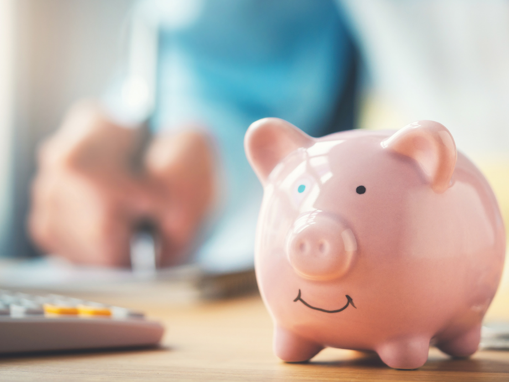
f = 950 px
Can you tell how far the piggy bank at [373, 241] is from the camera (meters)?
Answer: 0.330 meters
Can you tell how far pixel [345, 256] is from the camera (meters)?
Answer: 0.328 meters
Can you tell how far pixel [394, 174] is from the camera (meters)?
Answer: 0.339 meters
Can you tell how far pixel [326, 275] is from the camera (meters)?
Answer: 0.331 meters
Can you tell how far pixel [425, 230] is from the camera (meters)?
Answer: 0.334 meters
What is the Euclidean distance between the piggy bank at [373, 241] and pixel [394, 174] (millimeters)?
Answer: 27 millimeters
